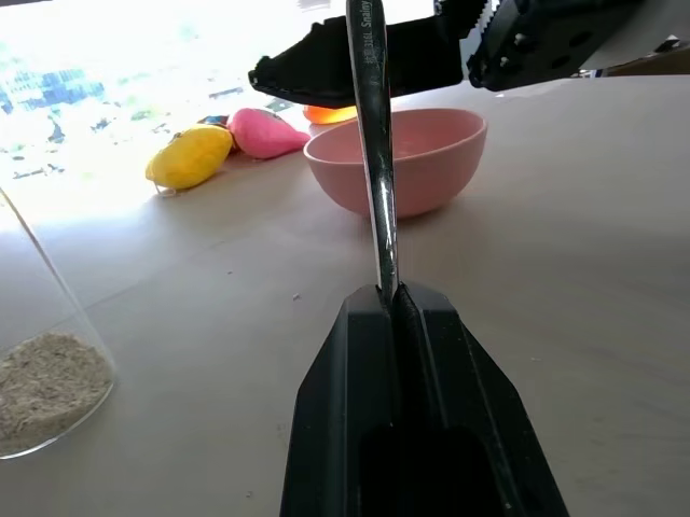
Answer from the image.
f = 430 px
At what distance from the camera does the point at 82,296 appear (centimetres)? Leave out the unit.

31.0

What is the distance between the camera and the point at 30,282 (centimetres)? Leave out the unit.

33.5

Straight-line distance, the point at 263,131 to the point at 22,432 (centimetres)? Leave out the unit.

38.8

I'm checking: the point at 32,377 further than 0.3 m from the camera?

Nope.

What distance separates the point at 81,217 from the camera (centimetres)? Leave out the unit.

46.9

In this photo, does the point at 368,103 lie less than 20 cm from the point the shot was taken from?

Yep.

